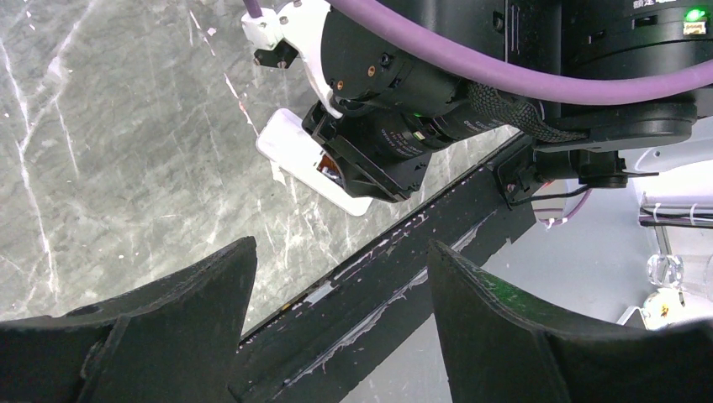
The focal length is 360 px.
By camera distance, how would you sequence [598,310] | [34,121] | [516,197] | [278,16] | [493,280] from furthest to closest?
1. [598,310]
2. [516,197]
3. [34,121]
4. [278,16]
5. [493,280]

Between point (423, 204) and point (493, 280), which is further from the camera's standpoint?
point (423, 204)

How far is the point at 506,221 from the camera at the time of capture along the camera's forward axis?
51.1cm

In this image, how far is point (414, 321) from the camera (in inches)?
16.93

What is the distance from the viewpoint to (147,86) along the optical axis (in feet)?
0.978

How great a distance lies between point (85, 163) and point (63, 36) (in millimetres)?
96

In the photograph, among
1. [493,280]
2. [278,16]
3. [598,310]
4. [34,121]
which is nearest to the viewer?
[493,280]

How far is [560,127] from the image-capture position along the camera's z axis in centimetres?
15.4

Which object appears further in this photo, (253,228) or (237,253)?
(253,228)

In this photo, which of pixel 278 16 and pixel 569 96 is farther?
pixel 278 16

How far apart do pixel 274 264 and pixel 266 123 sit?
0.447 ft

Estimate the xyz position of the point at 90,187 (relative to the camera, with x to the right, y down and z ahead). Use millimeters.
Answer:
(-206, -13, 279)

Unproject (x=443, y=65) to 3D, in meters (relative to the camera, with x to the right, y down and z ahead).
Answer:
(0.028, -0.044, 0.116)

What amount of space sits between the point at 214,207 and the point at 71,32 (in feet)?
0.557

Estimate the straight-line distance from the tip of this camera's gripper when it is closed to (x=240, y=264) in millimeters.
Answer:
41

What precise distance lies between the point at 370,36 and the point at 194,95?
0.753 ft

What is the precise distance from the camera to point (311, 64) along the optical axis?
22.3 cm

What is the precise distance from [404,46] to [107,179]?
0.275 m

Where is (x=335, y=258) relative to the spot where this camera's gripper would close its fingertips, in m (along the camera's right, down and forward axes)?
(-0.015, 0.040, 0.235)

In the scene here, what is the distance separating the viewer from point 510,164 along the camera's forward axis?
1.660 ft

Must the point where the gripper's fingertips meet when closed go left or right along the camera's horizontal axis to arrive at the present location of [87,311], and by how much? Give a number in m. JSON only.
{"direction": "left", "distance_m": 0.050}

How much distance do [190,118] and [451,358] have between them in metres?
0.293

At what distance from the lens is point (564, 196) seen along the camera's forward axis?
514 mm

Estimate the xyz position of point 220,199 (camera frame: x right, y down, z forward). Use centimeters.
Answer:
(-12.2, -0.4, 32.7)

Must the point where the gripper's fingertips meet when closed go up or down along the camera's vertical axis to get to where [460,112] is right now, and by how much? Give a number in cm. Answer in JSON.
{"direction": "up", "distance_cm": 6.6}

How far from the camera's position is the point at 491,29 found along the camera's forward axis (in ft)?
0.446

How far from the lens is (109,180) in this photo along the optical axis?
285mm
